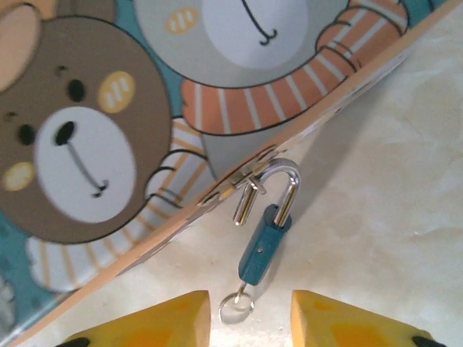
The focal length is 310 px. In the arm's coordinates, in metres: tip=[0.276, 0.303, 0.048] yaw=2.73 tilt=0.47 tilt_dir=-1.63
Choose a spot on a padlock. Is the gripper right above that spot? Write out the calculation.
Padlock: at (263, 243)
Spot straight below the gripper: (259, 285)
Error right in the picture: about 0.002 m
Error up in the picture: about 0.016 m
Picture right, in the arm's axes = (cos(yaw), sin(yaw)) = (cos(2.73), sin(2.73)) = (-0.916, 0.400)
Picture up, in the arm's axes = (-sin(yaw), cos(yaw)) = (-0.400, -0.916)
Move = error right * picture right + error up * picture up = 0.002 * (-0.916, 0.400) + 0.016 * (-0.400, -0.916) = (-0.008, -0.014) m
Goal = tip + move = (0.276, 0.303) + (-0.008, -0.014) = (0.268, 0.289) m
Distance to move = sqrt((-0.008)^2 + (-0.014)^2) = 0.016 m
Lined up (within 0.02 m)? 0.016 < 0.02, so yes
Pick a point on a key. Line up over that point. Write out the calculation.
Key: at (235, 305)
Spot straight below the gripper: (259, 285)
Error right in the picture: about -0.013 m
Error up in the picture: about -0.017 m
Picture right, in the arm's axes = (cos(yaw), sin(yaw)) = (cos(2.73), sin(2.73)) = (-0.916, 0.400)
Picture up, in the arm's axes = (-sin(yaw), cos(yaw)) = (-0.400, -0.916)
Move = error right * picture right + error up * picture up = -0.013 * (-0.916, 0.400) + (-0.017) * (-0.400, -0.916) = (0.019, 0.010) m
Goal = tip + move = (0.276, 0.303) + (0.019, 0.010) = (0.295, 0.313) m
Distance to move = sqrt(0.019^2 + 0.010^2) = 0.021 m
Already lined up (within 0.02 m)? 0.021 >= 0.02, so no
